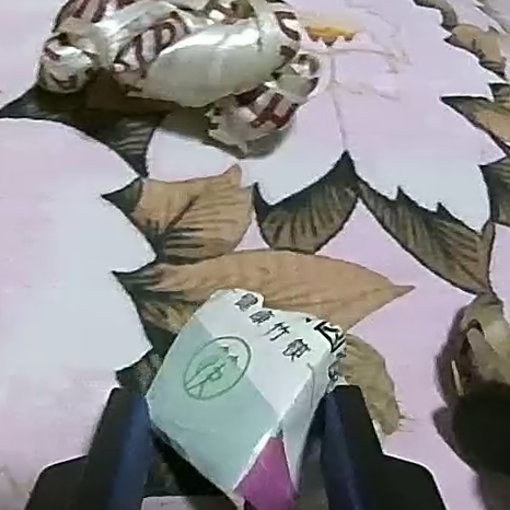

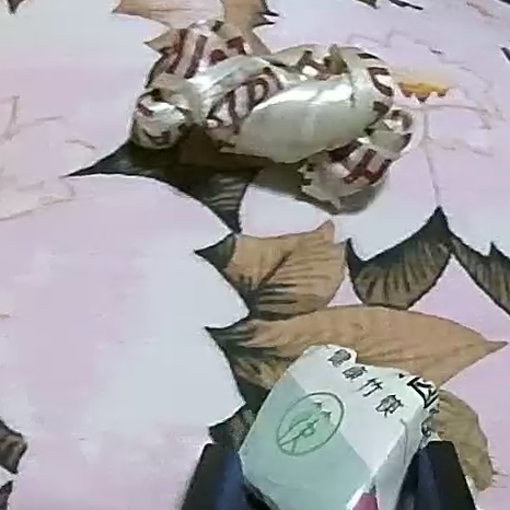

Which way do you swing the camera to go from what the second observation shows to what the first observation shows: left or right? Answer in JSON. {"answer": "right"}
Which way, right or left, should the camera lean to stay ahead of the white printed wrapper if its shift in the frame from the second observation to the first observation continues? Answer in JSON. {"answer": "left"}
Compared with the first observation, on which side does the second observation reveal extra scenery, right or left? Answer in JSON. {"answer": "left"}
